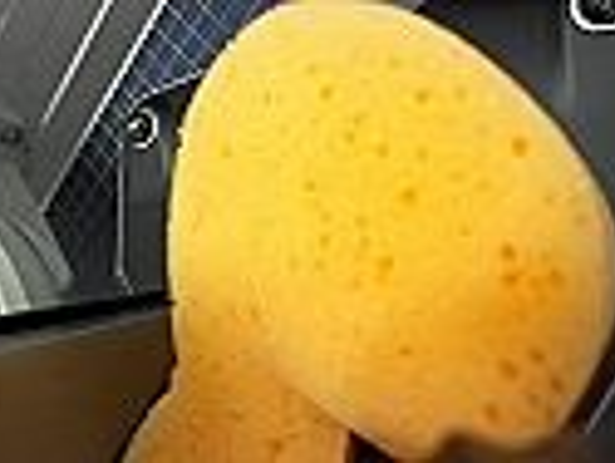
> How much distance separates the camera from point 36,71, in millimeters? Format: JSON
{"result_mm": 906}
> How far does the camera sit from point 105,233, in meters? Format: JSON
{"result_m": 1.048}
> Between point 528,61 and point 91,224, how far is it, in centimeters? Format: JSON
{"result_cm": 101.2}
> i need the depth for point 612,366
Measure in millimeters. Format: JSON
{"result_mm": 319}
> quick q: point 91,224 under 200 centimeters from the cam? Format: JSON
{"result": true}
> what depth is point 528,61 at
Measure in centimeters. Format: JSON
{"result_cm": 37.9}
